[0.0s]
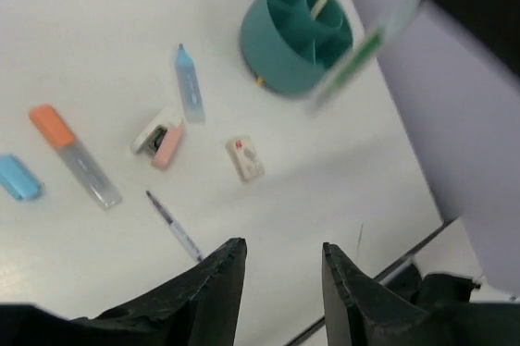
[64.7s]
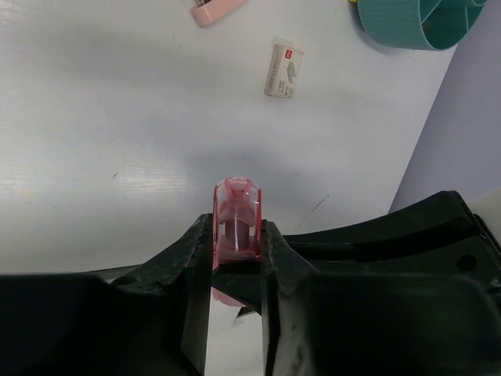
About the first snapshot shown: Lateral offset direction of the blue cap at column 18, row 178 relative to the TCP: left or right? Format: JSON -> {"result": "left"}
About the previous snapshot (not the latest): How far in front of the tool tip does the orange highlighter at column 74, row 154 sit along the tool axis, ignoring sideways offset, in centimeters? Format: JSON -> {"result_cm": 18.8}
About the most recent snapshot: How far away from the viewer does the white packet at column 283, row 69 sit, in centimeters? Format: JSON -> {"result_cm": 33.8}
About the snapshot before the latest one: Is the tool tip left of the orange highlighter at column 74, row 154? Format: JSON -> {"result": false}
